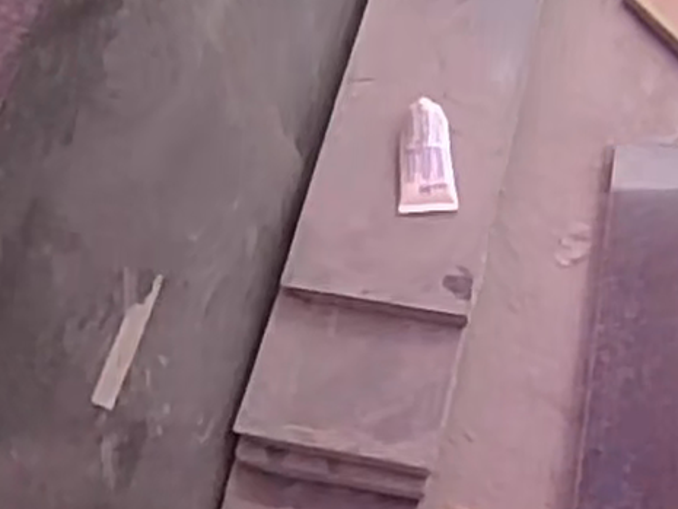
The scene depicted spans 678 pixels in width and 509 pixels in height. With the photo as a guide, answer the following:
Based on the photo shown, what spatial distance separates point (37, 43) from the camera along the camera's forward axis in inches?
20.29

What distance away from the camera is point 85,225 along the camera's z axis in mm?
570

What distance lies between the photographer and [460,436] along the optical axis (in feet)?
2.74

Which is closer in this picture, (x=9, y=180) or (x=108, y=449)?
(x=9, y=180)

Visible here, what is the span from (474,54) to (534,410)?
12.66 inches

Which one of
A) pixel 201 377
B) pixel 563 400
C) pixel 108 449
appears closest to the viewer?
pixel 108 449

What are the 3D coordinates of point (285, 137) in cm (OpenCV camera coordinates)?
(-4.2, -9.2, 86.9)

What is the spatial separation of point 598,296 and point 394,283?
0.17m

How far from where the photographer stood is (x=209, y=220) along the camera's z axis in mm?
741

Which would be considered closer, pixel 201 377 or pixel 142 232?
pixel 142 232

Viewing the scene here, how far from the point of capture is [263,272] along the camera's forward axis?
0.83 metres

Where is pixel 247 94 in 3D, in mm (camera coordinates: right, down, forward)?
(-63, -111, 768)

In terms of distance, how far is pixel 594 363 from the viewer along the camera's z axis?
2.668 ft

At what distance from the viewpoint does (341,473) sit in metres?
0.78

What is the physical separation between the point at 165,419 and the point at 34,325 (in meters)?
0.19

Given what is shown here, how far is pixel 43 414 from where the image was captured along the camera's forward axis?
54.2cm

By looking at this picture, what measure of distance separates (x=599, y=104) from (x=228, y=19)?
1.349 feet

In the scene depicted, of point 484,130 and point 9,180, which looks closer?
point 9,180

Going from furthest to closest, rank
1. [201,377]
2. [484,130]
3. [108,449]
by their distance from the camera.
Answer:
[484,130] > [201,377] > [108,449]

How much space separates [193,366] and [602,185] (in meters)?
0.41

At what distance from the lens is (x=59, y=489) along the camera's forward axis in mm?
569

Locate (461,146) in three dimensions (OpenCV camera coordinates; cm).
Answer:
(10.2, -8.9, 88.5)

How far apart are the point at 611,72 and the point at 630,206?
17.6 centimetres
